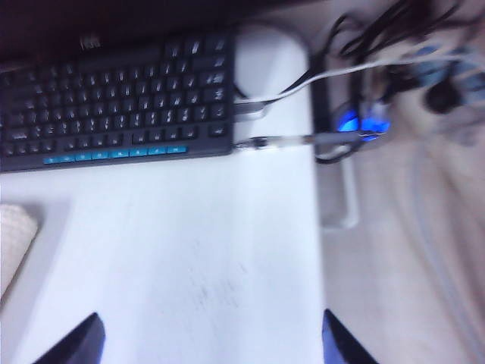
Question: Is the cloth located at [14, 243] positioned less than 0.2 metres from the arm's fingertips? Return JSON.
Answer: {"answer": false}

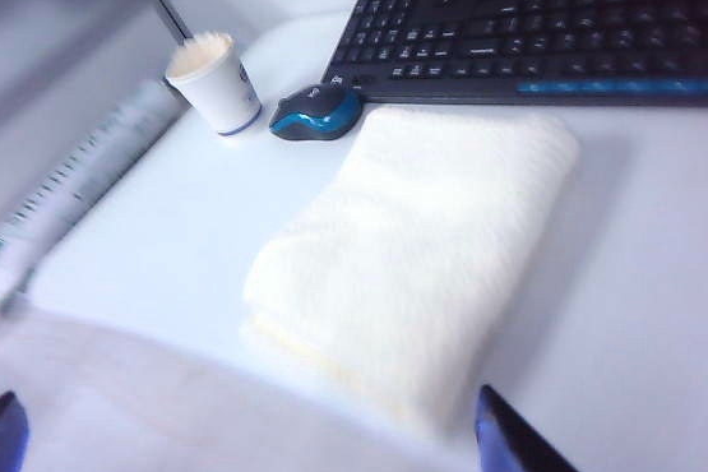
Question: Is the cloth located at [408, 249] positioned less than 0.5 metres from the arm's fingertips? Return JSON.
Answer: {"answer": true}

